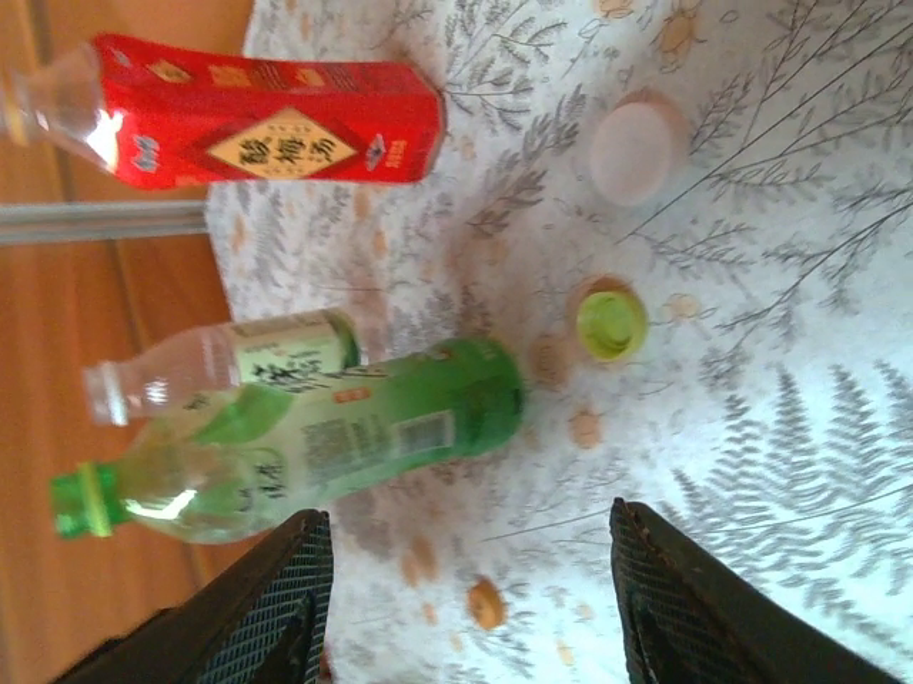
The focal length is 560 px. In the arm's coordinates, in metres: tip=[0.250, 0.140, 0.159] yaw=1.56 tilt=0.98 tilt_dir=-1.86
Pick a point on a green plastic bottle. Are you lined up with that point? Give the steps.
Green plastic bottle: pixel (357, 433)
Where the gripper would land, going straight down: (847, 377)
Offset right in the image ~ -0.155 m
Offset up in the image ~ -0.045 m
Image right, in the arm's axes = (cos(yaw), sin(yaw)) = (cos(1.56), sin(1.56)) = (0.011, 1.000)
Image up, in the arm's axes = (-sin(yaw), cos(yaw)) = (-1.000, 0.011)
Move = offset right * image right + offset up * image up = -0.155 * (0.011, 1.000) + (-0.045) * (-1.000, 0.011) = (0.043, -0.155) m
New position = tip + move = (0.250, 0.140) + (0.043, -0.155) = (0.293, -0.015) m
Length of the move = sqrt(0.043**2 + (-0.155)**2) = 0.161 m
Lined up (within 0.02 m)? 0.161 >= 0.02, so no
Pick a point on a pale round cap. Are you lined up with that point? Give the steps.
Pale round cap: pixel (639, 148)
Where the gripper would land, going straight down: (847, 377)
Offset right in the image ~ -0.076 m
Offset up in the image ~ 0.076 m
Image right, in the arm's axes = (cos(yaw), sin(yaw)) = (cos(1.56), sin(1.56)) = (0.011, 1.000)
Image up, in the arm's axes = (-sin(yaw), cos(yaw)) = (-1.000, 0.011)
Move = offset right * image right + offset up * image up = -0.076 * (0.011, 1.000) + 0.076 * (-1.000, 0.011) = (-0.077, -0.075) m
New position = tip + move = (0.250, 0.140) + (-0.077, -0.075) = (0.173, 0.065) m
Length of the move = sqrt((-0.077)**2 + (-0.075)**2) = 0.107 m
Lined up (within 0.02 m)? 0.107 >= 0.02, so no
